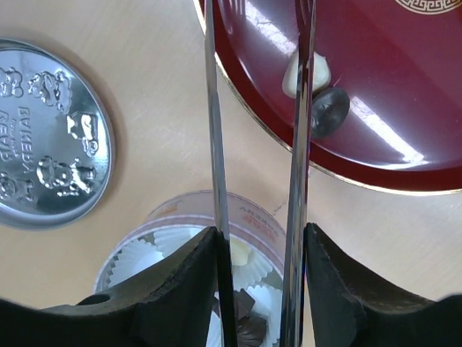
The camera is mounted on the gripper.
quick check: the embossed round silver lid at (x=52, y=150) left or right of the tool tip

Left.

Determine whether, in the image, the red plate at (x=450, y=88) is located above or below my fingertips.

In the image, the red plate at (x=450, y=88) is above the fingertips.

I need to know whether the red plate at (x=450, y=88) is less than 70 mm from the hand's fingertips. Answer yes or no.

No

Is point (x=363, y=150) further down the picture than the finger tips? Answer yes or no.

No.

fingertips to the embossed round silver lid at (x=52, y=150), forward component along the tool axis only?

About 107 mm, forward only.

